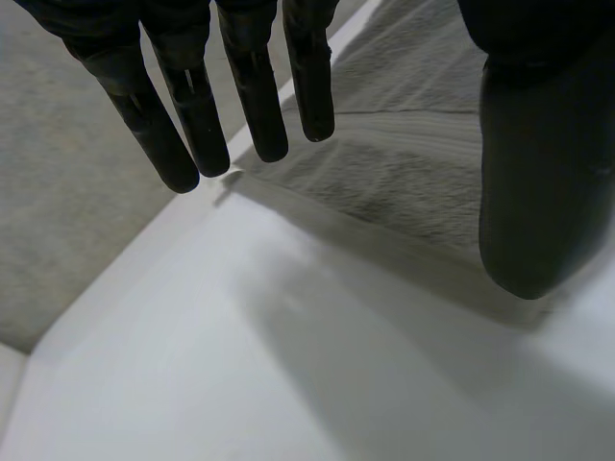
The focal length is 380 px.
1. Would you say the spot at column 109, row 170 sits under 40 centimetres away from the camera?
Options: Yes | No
No
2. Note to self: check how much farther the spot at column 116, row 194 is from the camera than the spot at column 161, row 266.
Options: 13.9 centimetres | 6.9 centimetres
13.9 centimetres
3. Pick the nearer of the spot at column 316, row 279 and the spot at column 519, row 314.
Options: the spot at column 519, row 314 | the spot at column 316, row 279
the spot at column 519, row 314
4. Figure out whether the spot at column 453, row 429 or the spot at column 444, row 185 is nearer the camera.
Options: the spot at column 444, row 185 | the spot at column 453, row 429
the spot at column 453, row 429
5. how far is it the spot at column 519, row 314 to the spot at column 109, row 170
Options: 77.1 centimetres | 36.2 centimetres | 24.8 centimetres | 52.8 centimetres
52.8 centimetres
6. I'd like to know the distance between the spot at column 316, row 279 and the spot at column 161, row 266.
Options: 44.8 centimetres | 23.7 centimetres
23.7 centimetres
